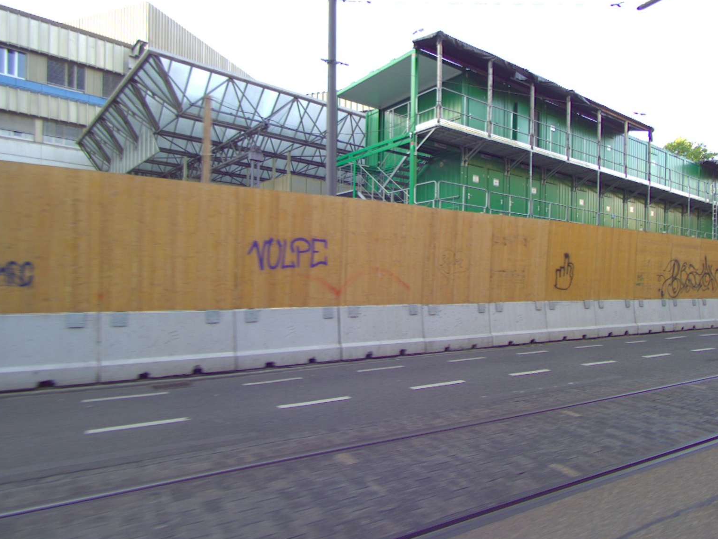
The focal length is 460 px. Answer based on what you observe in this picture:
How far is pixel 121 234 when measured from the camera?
23.1 ft

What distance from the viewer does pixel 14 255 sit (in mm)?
6386

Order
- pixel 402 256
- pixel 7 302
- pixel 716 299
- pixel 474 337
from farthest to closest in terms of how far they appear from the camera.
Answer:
pixel 716 299 > pixel 474 337 > pixel 402 256 > pixel 7 302

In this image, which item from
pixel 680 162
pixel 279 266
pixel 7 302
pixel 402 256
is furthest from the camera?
pixel 680 162

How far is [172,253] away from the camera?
292 inches

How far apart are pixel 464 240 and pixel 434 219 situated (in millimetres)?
958

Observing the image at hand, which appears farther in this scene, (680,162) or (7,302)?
(680,162)

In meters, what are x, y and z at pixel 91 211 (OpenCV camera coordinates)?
(-3.91, -0.82, 6.79)

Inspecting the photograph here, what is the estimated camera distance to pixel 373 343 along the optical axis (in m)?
9.16

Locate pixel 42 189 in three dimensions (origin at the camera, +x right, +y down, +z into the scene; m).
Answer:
(-4.41, -1.08, 6.49)

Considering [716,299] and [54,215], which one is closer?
[54,215]

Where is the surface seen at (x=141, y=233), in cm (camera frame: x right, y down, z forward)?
(-335, -53, 714)

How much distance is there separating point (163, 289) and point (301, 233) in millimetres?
2509

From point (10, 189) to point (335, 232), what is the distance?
4.96 m

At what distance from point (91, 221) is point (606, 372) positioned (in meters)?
8.33

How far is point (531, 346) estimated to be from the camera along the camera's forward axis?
10.5 metres

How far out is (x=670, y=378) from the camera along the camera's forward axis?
7.22m

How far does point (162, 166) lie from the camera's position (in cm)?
2934

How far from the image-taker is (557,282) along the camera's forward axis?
483 inches

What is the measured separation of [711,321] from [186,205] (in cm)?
1787

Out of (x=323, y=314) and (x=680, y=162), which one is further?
(x=680, y=162)

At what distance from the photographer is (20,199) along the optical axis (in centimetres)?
641

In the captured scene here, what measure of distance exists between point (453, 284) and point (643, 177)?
1789 centimetres
